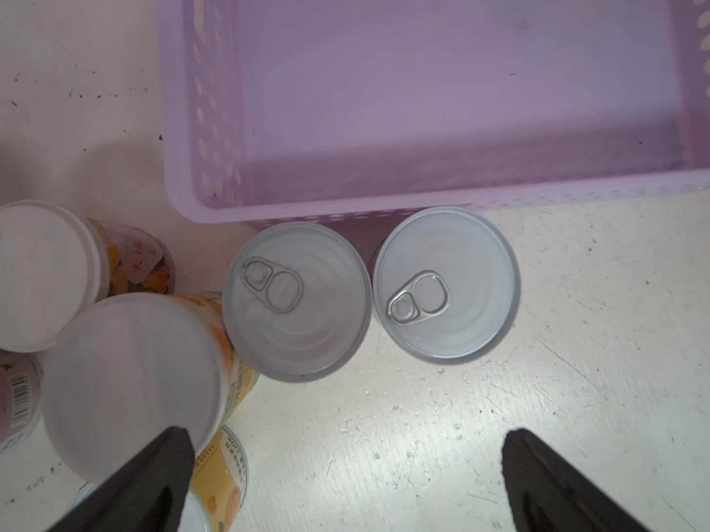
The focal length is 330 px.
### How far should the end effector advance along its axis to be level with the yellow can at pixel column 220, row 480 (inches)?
1.9 inches

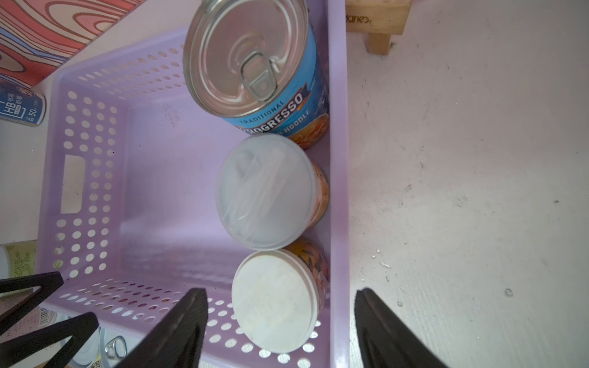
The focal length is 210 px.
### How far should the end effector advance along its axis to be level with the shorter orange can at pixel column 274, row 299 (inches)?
1.4 inches

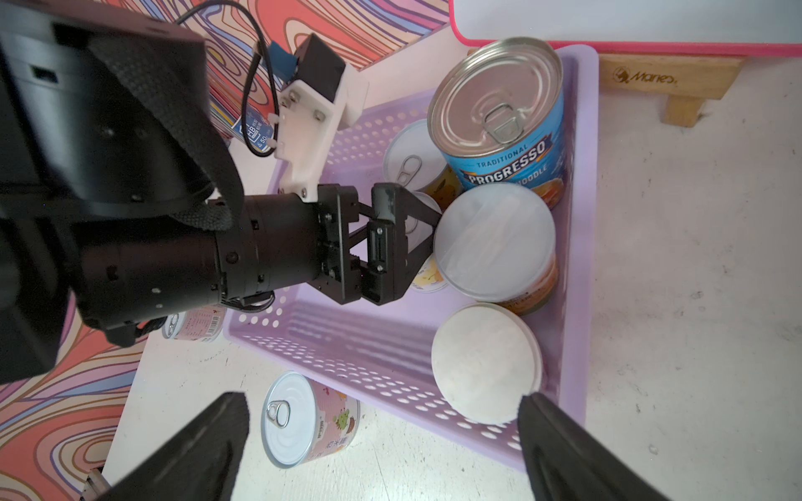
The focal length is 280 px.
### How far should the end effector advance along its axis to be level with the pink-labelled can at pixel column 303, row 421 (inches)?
3.9 inches

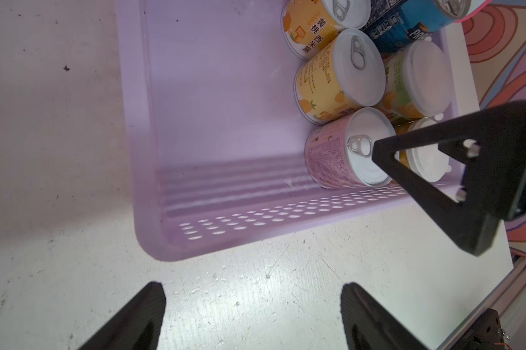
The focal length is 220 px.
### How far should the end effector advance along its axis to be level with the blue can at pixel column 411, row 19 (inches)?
7.7 inches

